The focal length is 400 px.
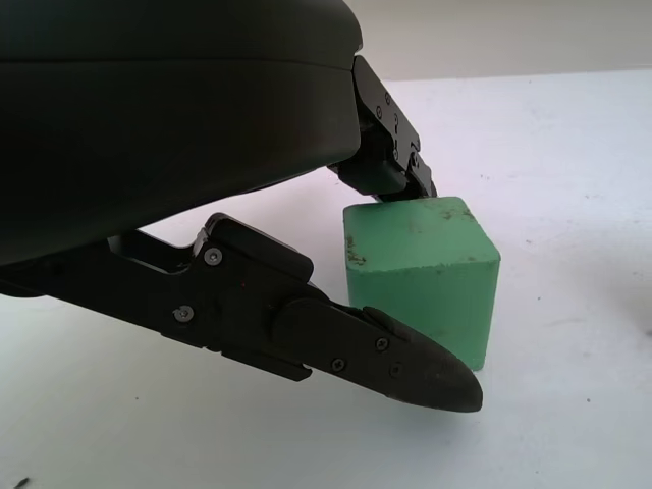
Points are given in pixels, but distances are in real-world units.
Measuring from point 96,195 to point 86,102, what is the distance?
0.011 metres

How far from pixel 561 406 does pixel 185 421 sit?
5.72 inches

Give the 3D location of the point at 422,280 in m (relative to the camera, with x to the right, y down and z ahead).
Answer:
(0.030, 0.012, 0.124)

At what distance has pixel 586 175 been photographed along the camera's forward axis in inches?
10.47

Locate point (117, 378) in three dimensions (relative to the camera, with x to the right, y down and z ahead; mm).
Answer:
(-95, 63, 181)

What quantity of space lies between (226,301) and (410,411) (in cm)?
10.2

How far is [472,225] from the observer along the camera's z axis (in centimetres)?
13.6

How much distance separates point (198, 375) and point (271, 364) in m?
0.101

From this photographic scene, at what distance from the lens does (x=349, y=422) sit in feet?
0.500

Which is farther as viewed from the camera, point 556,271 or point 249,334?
point 556,271

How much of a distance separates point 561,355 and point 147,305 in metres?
0.162

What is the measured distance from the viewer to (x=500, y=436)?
142 millimetres

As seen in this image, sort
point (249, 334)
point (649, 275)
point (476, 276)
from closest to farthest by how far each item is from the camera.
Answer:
point (249, 334)
point (476, 276)
point (649, 275)

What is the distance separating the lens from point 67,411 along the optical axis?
17.0 cm

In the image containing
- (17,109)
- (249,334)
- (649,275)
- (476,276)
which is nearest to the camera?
(17,109)

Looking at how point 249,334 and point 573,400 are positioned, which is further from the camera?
point 573,400

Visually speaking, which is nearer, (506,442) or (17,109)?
(17,109)

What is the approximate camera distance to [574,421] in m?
0.143

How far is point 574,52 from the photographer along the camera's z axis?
40.8 centimetres

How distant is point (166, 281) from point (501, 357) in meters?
0.143

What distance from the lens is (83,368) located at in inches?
7.39

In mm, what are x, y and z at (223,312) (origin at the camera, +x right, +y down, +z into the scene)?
(-22, 15, 85)

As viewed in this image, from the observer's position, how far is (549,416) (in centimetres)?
14.5
